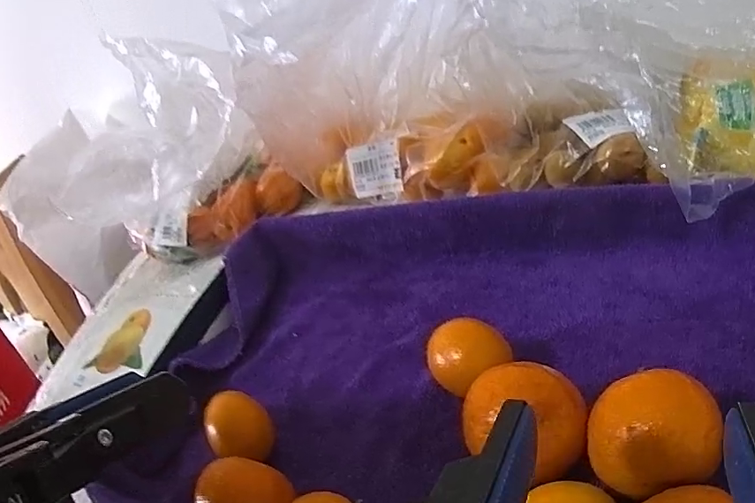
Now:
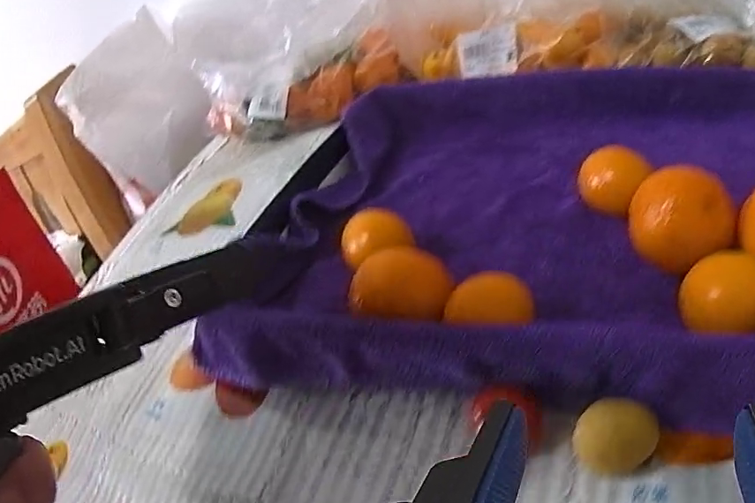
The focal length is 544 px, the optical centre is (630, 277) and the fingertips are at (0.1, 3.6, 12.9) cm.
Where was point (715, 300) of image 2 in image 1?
out of view
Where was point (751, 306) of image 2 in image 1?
out of view
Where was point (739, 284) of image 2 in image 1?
out of view
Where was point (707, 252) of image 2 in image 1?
[542, 479]
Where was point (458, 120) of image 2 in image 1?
[340, 256]
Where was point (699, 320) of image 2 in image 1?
out of view
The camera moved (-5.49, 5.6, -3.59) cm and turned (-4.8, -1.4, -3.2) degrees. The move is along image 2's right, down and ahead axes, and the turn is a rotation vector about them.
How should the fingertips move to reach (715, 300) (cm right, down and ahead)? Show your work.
In image 1: out of view, so can't triangulate
Estimated depth ~ 18.3 cm
Right of the camera = (x - centre x) * depth / focal length = (715 - 630) * 18.3 / 544 = 2.9 cm
Down from the camera = (y - centre y) * depth / focal length = (300 - 277) * 18.3 / 544 = 0.8 cm
From the fingertips = (right, down, depth) - fingertips = (2.9, 0.8, 18.3) - (0.1, 3.6, 12.9) = (2.8, -2.8, 5.4) cm
Between the fingers? no
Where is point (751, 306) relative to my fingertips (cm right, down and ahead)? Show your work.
In image 1: out of view, so can't triangulate
Estimated depth ~ 17.9 cm
Right of the camera = (x - centre x) * depth / focal length = (751 - 630) * 17.9 / 544 = 4.0 cm
Down from the camera = (y - centre y) * depth / focal length = (306 - 277) * 17.9 / 544 = 1.0 cm
From the fingertips = (right, down, depth) - fingertips = (4.0, 1.0, 17.9) - (0.1, 3.6, 12.9) = (3.9, -2.6, 5.0) cm
Between the fingers? no
